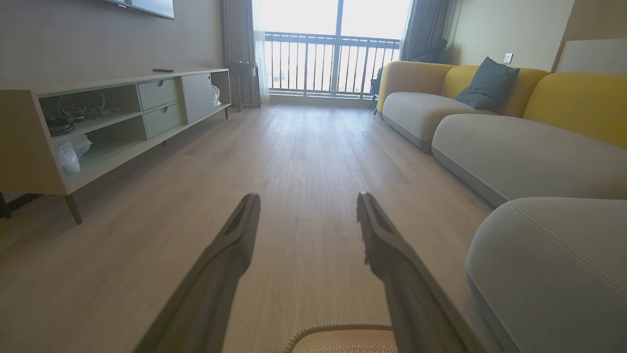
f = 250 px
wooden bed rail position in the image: Not in view.
straight-line distance the seat at column 562, row 269 to the point at column 79, row 106: 67 inches.
